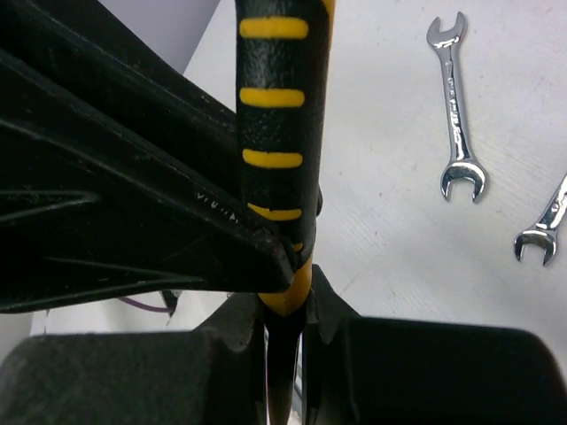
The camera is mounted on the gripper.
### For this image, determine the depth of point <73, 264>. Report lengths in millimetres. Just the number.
85

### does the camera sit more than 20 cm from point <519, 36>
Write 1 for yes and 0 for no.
1

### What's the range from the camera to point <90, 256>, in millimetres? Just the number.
83

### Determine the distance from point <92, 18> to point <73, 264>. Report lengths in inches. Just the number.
2.2

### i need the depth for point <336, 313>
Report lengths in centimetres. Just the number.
8.8

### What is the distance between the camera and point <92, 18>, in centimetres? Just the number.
7.4

